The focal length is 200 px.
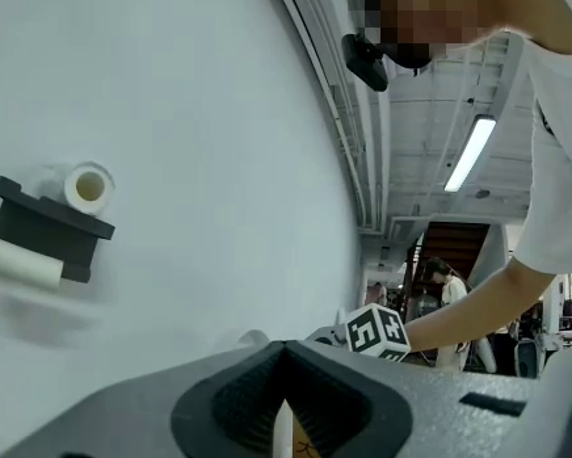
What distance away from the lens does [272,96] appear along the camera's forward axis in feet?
2.68

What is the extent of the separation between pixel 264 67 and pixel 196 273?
2.920 ft

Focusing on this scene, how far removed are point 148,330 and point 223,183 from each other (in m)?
0.43

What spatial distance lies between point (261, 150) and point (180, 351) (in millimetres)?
728

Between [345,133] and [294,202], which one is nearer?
[294,202]

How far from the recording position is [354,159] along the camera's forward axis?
2195mm

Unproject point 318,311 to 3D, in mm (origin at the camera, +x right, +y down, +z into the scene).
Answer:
(260, 655, 1488)

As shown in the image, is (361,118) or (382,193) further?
(382,193)

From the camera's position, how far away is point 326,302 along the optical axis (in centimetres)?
168.5

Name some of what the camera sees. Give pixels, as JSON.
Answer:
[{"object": "paper holder", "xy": [42, 239]}]

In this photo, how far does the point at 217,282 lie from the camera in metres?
0.54

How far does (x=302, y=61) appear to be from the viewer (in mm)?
1169

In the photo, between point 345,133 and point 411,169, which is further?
point 411,169

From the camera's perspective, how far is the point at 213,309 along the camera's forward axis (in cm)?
52.0

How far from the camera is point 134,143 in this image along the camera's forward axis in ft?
1.07

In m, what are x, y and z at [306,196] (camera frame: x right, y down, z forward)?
(0.124, -0.200, 1.200)

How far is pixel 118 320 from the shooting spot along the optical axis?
28.8 cm

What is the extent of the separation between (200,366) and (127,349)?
40.4 centimetres
